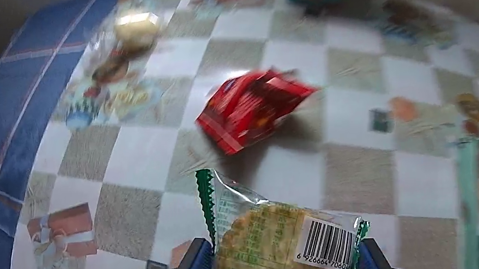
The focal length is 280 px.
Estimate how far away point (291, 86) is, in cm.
22.3
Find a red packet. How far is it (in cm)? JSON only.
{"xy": [248, 107], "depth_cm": 21.4}
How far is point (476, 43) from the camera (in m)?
0.312
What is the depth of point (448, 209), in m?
0.224
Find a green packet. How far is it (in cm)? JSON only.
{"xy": [284, 261], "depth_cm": 10.2}
